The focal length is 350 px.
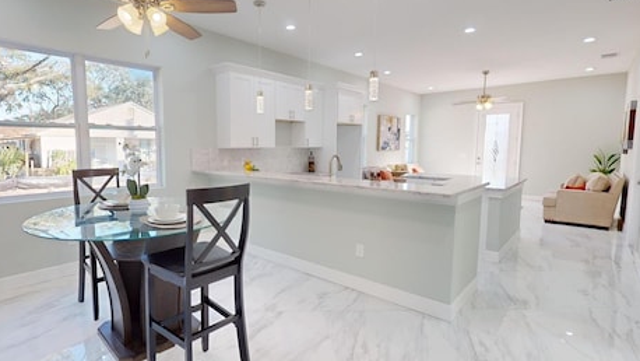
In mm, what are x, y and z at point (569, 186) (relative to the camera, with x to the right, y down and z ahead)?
(3971, 99, 6285)

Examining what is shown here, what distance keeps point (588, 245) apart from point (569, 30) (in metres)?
2.69

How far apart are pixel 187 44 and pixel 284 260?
9.08 feet

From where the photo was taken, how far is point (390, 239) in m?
2.96

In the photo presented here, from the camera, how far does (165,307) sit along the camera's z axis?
218 cm

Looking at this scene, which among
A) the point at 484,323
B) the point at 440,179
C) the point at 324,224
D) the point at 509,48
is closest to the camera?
the point at 484,323

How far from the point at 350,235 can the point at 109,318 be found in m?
2.03

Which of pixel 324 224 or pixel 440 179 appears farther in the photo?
pixel 440 179

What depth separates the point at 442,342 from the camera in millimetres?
2443

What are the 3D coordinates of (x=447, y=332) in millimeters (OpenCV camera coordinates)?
(856, 1044, 2571)

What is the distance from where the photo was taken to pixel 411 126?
9.80 m

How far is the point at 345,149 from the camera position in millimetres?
6856

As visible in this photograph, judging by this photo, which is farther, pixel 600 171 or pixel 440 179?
pixel 600 171

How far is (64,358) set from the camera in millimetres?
1943

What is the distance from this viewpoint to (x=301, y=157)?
19.8 ft

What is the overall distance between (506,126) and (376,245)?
7.11 m

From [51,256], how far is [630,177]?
7.25 m

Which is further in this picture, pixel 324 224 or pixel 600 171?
pixel 600 171

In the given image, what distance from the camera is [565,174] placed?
8.20m

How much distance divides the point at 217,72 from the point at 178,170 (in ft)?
4.40

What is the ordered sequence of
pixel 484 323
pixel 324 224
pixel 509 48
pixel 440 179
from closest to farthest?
pixel 484 323
pixel 324 224
pixel 440 179
pixel 509 48

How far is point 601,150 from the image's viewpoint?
7.90 m

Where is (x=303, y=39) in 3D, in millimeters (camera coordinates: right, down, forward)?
(-249, -1919, 4788)
